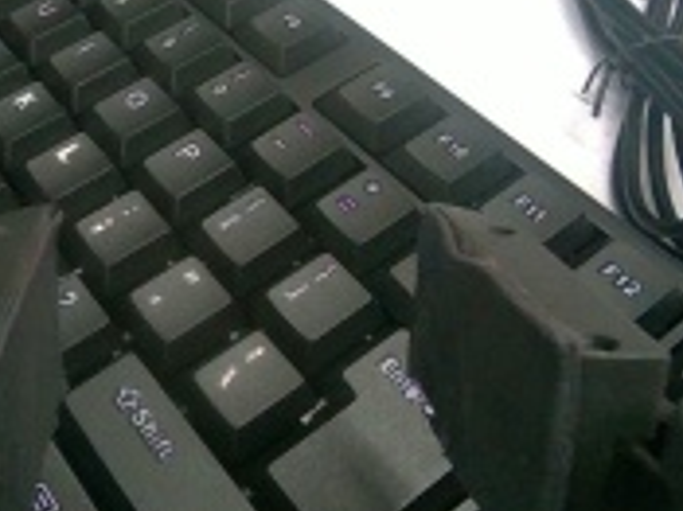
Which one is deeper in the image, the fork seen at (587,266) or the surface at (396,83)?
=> I don't see the fork anywhere in the frame.
